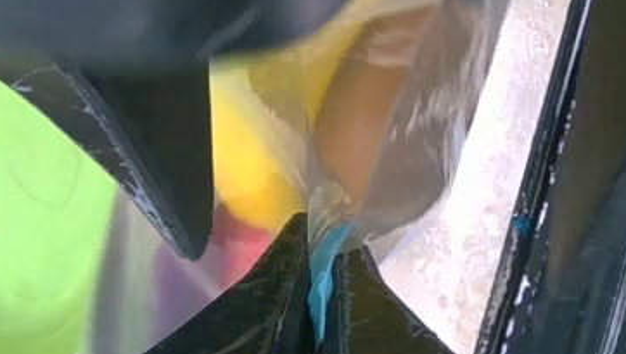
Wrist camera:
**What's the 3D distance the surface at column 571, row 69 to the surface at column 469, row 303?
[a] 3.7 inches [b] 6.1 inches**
[b] 6.1 inches

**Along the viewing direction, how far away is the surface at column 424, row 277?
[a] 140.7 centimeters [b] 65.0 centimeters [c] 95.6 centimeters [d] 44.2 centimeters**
[d] 44.2 centimeters

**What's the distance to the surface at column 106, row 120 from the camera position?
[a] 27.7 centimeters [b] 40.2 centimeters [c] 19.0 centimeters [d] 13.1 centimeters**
[d] 13.1 centimeters

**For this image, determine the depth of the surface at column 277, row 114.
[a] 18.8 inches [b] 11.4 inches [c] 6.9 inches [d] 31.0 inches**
[c] 6.9 inches

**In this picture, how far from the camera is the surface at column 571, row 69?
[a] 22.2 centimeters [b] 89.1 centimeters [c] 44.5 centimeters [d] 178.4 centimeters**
[c] 44.5 centimeters

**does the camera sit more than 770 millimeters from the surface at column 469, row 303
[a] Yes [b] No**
[b] No

